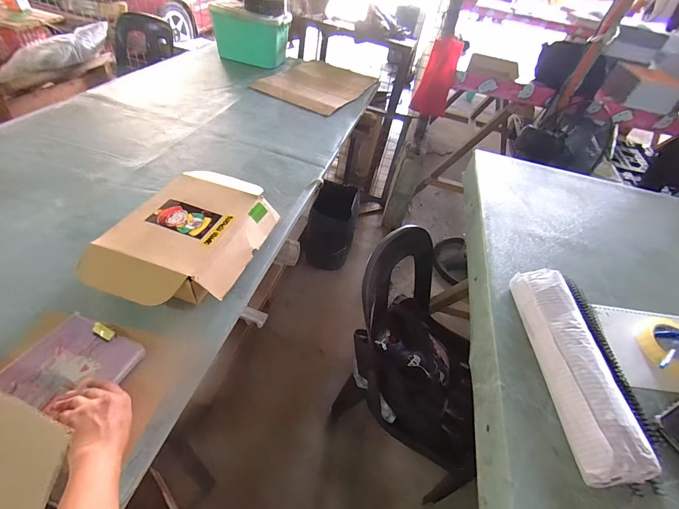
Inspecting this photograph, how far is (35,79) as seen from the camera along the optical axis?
1.84 metres

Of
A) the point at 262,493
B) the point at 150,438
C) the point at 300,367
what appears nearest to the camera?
the point at 150,438

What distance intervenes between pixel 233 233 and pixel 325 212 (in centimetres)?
81.7

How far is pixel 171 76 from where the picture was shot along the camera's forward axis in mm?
1414

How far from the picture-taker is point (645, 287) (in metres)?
0.65

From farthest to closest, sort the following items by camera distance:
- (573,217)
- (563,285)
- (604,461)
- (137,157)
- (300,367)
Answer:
(300,367)
(137,157)
(573,217)
(563,285)
(604,461)

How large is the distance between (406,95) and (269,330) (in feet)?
6.09

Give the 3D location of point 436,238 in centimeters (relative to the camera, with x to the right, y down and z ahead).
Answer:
(59.0, -10.0, 193.3)

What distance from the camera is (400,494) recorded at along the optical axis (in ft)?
3.44

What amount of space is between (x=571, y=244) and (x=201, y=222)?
791 millimetres

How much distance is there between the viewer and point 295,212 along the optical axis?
81.4 centimetres

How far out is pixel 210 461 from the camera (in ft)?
3.29

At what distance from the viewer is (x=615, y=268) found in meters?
0.65

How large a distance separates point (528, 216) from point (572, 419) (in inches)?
18.65

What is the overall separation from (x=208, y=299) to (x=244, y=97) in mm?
1027

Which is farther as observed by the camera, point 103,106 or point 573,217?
point 103,106

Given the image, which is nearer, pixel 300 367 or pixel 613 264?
pixel 613 264

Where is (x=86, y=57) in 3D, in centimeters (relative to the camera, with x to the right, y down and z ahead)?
(-159.4, -124.3, 199.6)

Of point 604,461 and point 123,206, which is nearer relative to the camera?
point 604,461

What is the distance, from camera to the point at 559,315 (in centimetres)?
47.4

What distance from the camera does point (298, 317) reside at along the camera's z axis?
143.5 cm

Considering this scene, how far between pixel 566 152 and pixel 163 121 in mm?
1806

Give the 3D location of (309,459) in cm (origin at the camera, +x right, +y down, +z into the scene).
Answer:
(-10.4, 70.2, 108.4)
